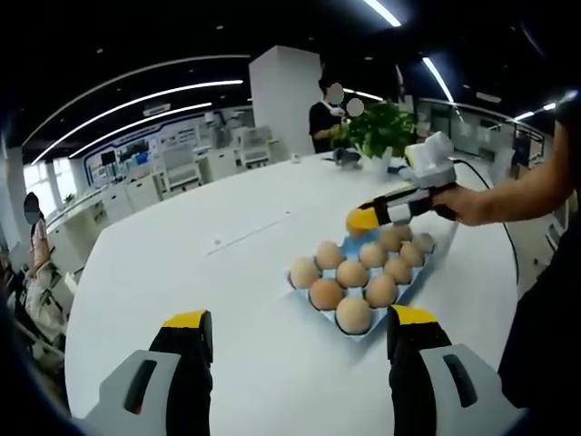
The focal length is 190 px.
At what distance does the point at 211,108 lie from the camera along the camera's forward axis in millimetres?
5121

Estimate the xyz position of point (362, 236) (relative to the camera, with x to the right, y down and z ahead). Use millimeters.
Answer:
(115, 27, 321)

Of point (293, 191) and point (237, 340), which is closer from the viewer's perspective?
point (237, 340)

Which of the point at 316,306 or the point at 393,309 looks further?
the point at 316,306

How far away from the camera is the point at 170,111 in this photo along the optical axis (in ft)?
13.888

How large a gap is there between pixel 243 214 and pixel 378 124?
58.0cm

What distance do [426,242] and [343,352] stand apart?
0.718ft

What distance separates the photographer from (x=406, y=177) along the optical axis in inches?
26.27

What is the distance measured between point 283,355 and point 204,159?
8.246 ft

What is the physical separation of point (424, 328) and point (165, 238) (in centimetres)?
56.1

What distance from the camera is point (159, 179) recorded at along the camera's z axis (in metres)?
1.894

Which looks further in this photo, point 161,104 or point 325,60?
point 161,104

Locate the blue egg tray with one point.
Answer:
[418,272]

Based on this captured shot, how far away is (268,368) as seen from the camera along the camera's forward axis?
16.7cm

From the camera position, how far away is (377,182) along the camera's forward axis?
26.24 inches

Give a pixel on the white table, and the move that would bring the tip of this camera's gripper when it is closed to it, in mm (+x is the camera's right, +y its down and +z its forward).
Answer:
(227, 253), offset (-135, 15, 241)

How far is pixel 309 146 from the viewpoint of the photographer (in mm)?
3001

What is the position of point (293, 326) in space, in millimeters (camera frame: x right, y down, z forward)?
(-3, 133, 218)

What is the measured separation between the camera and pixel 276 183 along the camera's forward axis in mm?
749
